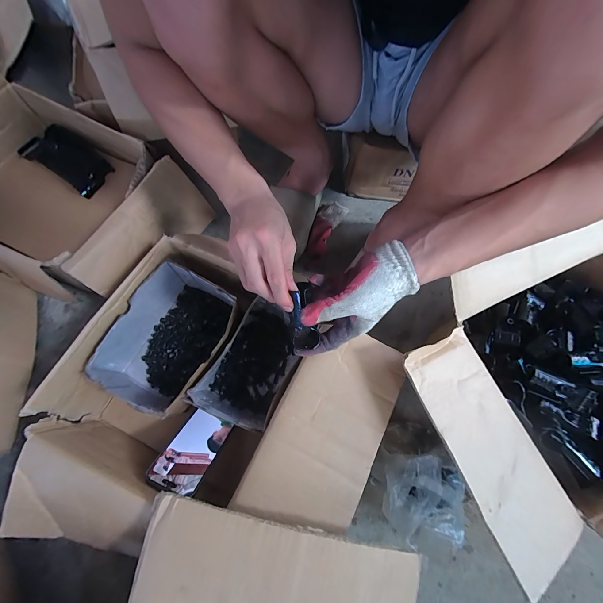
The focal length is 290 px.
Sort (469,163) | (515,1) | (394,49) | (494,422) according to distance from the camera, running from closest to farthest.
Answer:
(515,1) < (469,163) < (494,422) < (394,49)

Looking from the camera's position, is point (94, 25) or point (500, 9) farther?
point (94, 25)

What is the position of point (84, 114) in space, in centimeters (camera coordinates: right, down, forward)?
(-40.7, -34.8, 55.1)

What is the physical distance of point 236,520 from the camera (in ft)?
0.997

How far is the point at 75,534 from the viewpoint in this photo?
37.4cm

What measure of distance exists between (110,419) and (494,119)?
0.645 metres

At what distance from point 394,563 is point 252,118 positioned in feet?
1.800

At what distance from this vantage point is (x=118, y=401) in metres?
0.500

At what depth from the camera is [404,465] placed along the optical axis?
0.405 m

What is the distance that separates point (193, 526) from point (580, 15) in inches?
20.29

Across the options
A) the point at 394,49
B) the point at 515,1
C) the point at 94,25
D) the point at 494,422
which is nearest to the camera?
the point at 515,1

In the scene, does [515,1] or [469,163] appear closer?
[515,1]

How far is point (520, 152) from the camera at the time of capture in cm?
24.7

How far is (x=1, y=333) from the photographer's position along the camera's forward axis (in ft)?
1.643

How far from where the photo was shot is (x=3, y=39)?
26.81 inches

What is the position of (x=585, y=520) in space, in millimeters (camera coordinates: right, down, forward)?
(345, 267, 336)

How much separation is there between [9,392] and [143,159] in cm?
46.8

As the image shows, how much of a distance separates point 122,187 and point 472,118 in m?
0.657

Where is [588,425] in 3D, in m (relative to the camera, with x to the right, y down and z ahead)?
(0.392, 0.171, 0.383)

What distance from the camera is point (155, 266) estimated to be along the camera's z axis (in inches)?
18.17

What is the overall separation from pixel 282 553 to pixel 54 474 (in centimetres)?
30.1

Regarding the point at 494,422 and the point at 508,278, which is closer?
the point at 494,422

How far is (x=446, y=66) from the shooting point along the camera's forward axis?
300 millimetres
